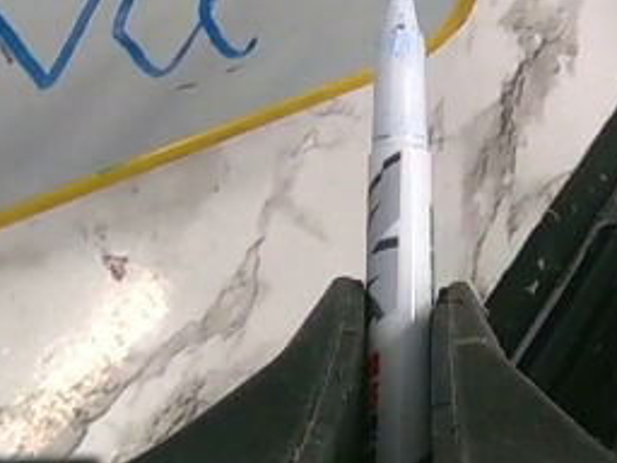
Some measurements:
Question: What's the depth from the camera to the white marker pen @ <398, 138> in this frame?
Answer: 13.9 cm

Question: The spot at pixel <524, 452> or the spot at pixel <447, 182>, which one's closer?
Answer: The spot at pixel <524, 452>

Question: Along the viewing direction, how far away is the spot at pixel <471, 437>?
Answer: 8.7 cm

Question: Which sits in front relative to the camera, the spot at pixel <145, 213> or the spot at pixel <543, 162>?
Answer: The spot at pixel <145, 213>

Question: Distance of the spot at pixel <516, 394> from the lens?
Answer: 9.7 cm

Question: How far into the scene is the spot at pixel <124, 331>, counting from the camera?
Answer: 27.9 cm

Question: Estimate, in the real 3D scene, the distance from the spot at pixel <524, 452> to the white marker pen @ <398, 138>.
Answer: 6.6 cm

